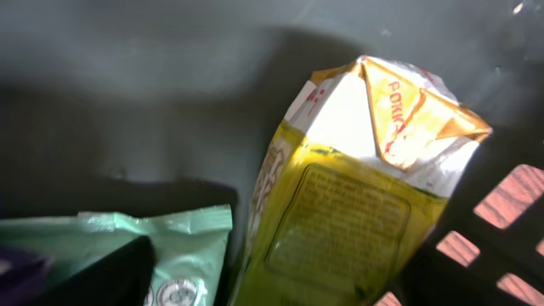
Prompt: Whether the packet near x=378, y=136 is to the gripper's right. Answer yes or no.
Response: yes

